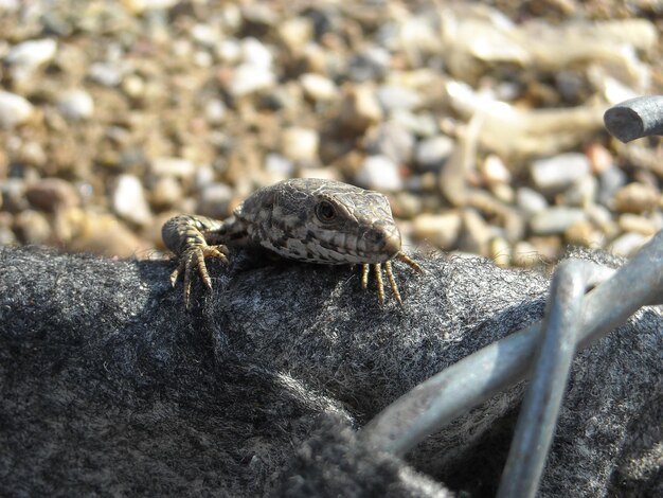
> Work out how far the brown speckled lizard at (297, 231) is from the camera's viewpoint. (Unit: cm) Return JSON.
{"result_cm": 13.6}
